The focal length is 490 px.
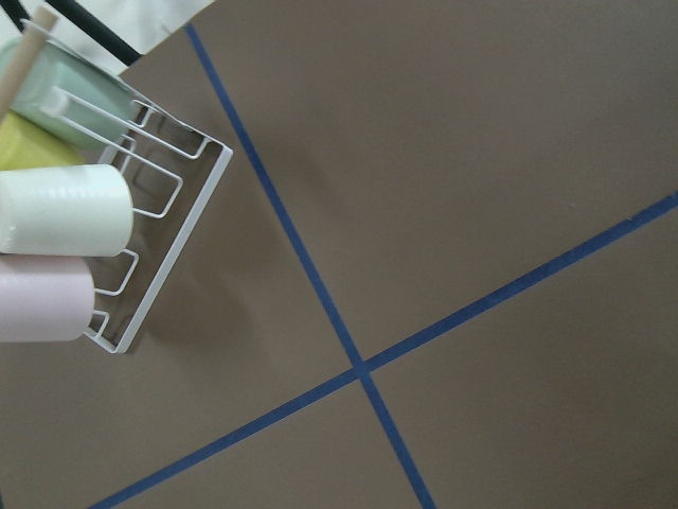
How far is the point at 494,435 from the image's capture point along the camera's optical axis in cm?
36.4

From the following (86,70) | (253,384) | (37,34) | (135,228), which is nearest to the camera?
(37,34)

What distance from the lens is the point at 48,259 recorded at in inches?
14.68

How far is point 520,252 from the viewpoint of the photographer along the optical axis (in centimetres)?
37.9

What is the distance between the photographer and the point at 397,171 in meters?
0.419

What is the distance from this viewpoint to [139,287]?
0.477 metres

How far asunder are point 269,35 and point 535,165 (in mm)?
282

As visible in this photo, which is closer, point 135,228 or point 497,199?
point 497,199

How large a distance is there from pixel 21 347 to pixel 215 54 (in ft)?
1.191

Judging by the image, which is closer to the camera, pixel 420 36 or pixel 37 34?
pixel 37 34

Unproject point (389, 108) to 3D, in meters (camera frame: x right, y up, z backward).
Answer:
(0.044, 0.130, -0.431)

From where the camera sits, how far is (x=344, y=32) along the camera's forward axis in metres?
0.457

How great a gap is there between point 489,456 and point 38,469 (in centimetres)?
42.9

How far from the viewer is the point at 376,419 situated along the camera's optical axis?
391mm

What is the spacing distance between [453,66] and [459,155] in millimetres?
80

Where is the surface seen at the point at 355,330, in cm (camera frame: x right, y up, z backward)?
(1.3, -6.0, -40.8)

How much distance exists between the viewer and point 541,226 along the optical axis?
0.377 metres

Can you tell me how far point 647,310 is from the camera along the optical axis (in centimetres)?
34.7

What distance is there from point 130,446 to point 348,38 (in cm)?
42.7

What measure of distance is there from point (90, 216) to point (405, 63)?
28.8 centimetres

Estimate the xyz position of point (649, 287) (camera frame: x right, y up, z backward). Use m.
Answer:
(0.220, -0.022, -0.348)

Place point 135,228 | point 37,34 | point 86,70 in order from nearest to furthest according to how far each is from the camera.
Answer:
point 37,34 < point 86,70 < point 135,228
